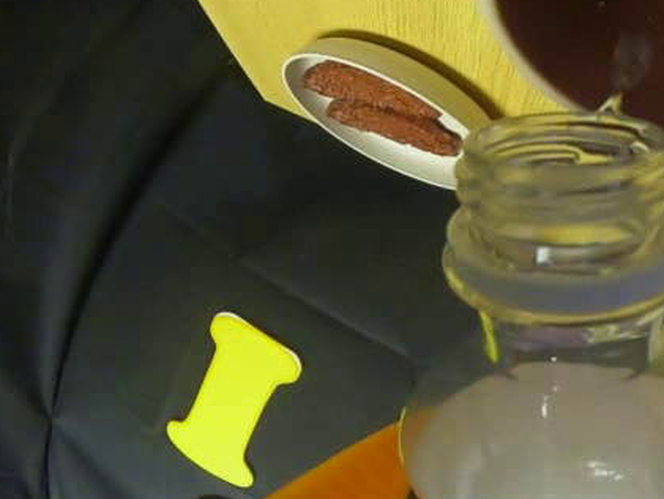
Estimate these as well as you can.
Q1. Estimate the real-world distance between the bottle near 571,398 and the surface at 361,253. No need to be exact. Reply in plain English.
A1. The straight-line distance between the bottle near 571,398 and the surface at 361,253 is 66 cm.

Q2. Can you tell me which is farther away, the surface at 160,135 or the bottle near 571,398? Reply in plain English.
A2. When the surface at 160,135 and the bottle near 571,398 are compared by camera distance, the farther is the surface at 160,135.

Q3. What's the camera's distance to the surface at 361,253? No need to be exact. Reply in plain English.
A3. Relative to the camera, the surface at 361,253 sits at a depth of 74 cm.

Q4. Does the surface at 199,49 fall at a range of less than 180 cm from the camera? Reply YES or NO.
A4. YES

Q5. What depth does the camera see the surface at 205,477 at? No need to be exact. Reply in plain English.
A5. The distance between the lens and the surface at 205,477 is 79 cm.

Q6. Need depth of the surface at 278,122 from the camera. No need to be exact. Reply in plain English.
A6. The surface at 278,122 appears at a camera distance of 86 cm.

